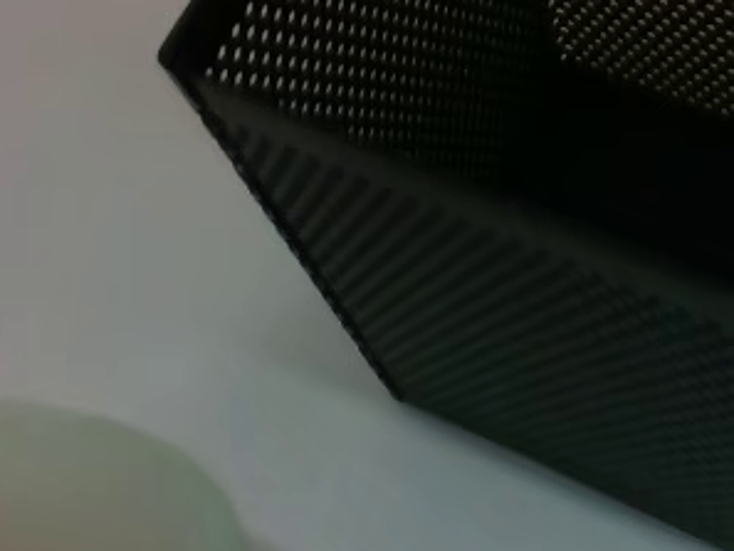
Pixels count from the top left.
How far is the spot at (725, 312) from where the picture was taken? Its depth is about 14.7 centimeters.
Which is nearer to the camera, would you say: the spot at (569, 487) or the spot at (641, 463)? The spot at (641, 463) sits closer.
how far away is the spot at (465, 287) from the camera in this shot The camera is 18.3 centimeters from the spot at (465, 287).
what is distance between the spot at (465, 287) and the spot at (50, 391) ~12.4 centimeters
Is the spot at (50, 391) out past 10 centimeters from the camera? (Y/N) Y
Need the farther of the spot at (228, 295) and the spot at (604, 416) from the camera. My answer is the spot at (228, 295).
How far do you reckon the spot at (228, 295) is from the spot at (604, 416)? approx 9.9 centimeters
